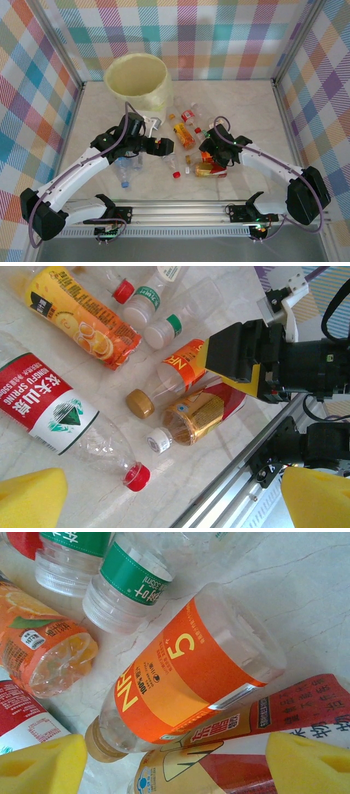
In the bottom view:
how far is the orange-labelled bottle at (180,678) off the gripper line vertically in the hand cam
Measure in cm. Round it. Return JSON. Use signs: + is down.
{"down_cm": -2}
